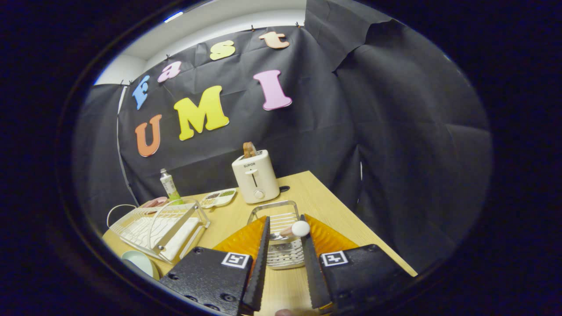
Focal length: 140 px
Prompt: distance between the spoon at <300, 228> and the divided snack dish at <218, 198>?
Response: 20.4 inches.

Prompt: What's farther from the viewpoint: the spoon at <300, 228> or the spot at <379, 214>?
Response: The spot at <379, 214>.

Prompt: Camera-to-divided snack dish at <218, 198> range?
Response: 20.4 inches.

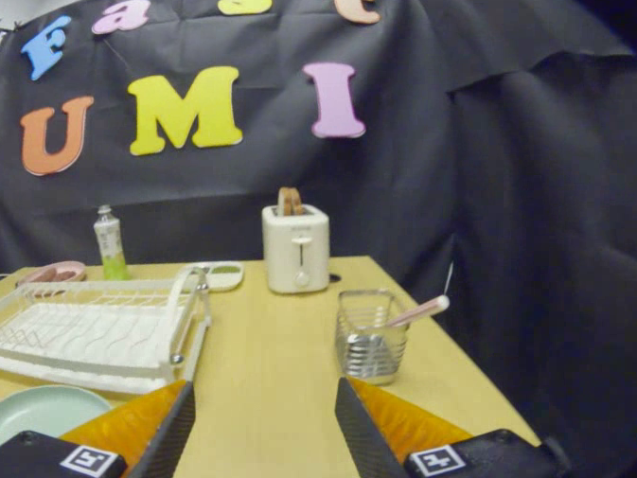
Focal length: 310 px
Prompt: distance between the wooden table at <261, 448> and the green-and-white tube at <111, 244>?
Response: 23.8 inches.

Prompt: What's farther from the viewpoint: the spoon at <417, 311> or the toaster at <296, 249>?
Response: The toaster.

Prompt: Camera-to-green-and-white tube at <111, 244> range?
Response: 22.8 inches.

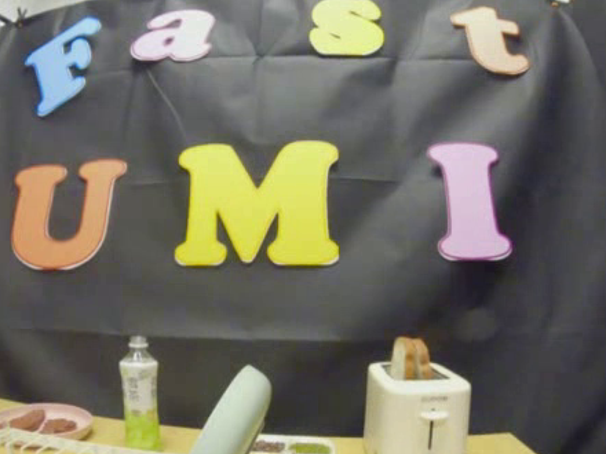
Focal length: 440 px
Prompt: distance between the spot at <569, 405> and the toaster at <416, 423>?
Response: 22.0 inches.

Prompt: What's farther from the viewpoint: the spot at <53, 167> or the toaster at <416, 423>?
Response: The spot at <53, 167>.

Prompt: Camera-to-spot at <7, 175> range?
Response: 36.3 inches.

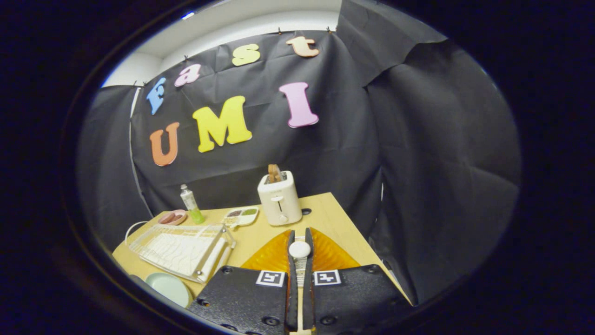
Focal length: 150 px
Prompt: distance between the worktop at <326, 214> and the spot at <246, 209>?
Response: 14.3 inches.

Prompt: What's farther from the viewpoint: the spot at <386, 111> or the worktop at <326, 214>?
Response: The spot at <386, 111>.

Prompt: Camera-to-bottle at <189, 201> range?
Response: 20.4 inches.

